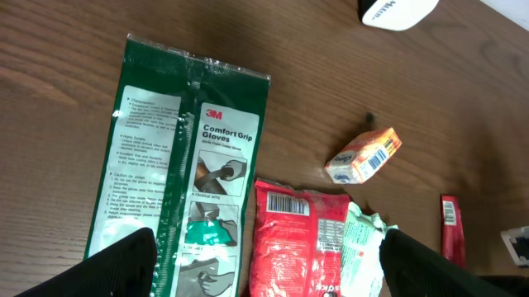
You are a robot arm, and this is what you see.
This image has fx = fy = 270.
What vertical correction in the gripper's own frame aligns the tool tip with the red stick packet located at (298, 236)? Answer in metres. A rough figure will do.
It's 0.12 m down.
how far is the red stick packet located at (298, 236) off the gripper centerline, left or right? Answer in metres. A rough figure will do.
0.03 m right.
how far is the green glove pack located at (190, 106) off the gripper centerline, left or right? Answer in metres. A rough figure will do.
0.07 m left.
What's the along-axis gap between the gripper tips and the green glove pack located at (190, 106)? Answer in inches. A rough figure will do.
7 in forward.
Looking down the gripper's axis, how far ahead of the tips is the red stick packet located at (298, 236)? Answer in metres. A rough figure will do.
0.13 m or so.
